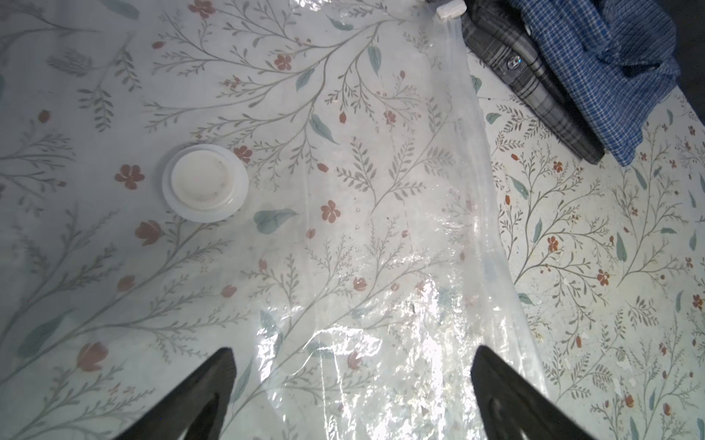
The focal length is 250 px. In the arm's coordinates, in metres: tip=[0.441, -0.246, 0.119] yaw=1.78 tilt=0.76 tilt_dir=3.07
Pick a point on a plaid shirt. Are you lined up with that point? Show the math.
Plaid shirt: pixel (495, 37)
Where the gripper would land if lowered straight down: (319, 324)
Offset right in the picture ≈ 0.176 m
Offset up in the picture ≈ 0.267 m
Picture right, in the arm's axes = (cos(yaw), sin(yaw)) = (cos(1.78), sin(1.78)) = (-0.208, 0.978)
Picture up, in the arm's axes = (-sin(yaw), cos(yaw)) = (-0.978, -0.208)
Move = offset right · picture right + offset up · picture up = 0.176 · (-0.208, 0.978) + 0.267 · (-0.978, -0.208) = (-0.298, 0.117) m
New position = tip + move = (0.441, -0.246) + (-0.298, 0.117) = (0.143, -0.129) m
Distance to move = √((-0.298)² + 0.117²) = 0.320 m
Lined up (within 0.02 m)? 0.320 ≥ 0.02, so no
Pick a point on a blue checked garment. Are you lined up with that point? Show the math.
Blue checked garment: pixel (578, 31)
Where the gripper would land if lowered straight down: (319, 324)
Offset right in the picture ≈ 0.236 m
Offset up in the picture ≈ 0.250 m
Picture right, in the arm's axes = (cos(yaw), sin(yaw)) = (cos(1.78), sin(1.78)) = (-0.208, 0.978)
Picture up, in the arm's axes = (-sin(yaw), cos(yaw)) = (-0.978, -0.208)
Move = offset right · picture right + offset up · picture up = 0.236 · (-0.208, 0.978) + 0.250 · (-0.978, -0.208) = (-0.294, 0.179) m
New position = tip + move = (0.441, -0.246) + (-0.294, 0.179) = (0.147, -0.067) m
Distance to move = √((-0.294)² + 0.179²) = 0.344 m
Lined up (within 0.02 m)? 0.344 ≥ 0.02, so no
